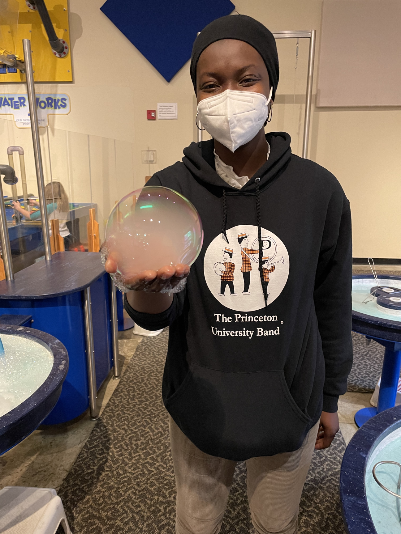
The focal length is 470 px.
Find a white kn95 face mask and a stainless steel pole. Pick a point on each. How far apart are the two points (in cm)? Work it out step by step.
White kn95 face mask: at (234, 116), depth ≈ 104.3 cm
Stainless steel pole: at (37, 146), depth ≈ 233.5 cm
Offset in the image plane ≈ 92.4 cm
Depth offset = 233.5 − 104.3 = 129.2 cm
Total distance = √(offset in the image plane² + depth offset²) = √(92.4² + 129.2²) = 158.8 cm
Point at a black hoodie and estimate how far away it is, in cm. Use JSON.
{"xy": [229, 319], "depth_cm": 103.9}
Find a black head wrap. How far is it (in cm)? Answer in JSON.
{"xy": [239, 33], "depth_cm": 99.0}
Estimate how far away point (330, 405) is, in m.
1.191
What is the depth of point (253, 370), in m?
1.052
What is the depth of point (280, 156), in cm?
106.4
